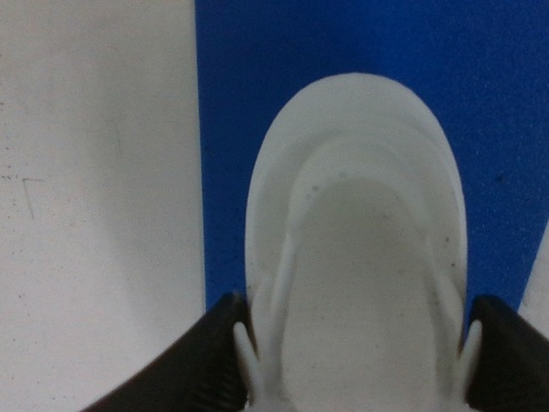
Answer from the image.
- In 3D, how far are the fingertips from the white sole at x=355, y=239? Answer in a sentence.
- Measured at the fingertips, my distance to the white sole at x=355, y=239 is 0.029 meters.
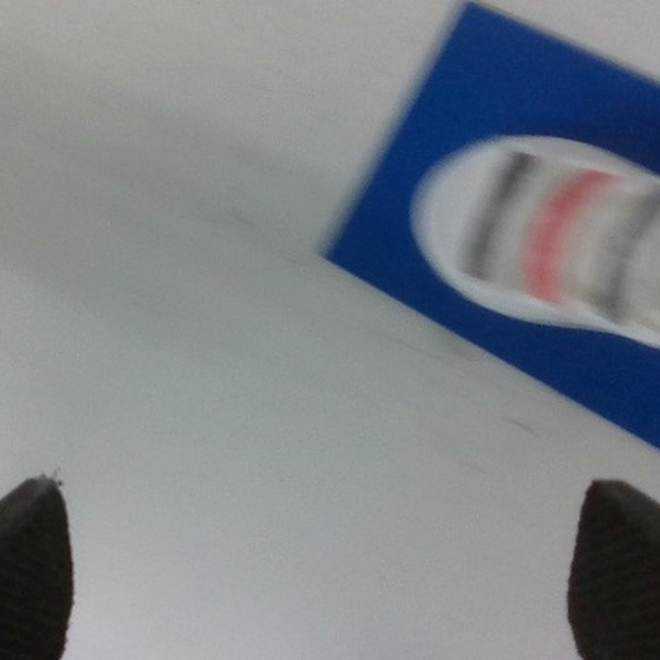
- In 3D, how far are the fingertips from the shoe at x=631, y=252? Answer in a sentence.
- Measured at the fingertips, my distance to the shoe at x=631, y=252 is 0.158 meters.
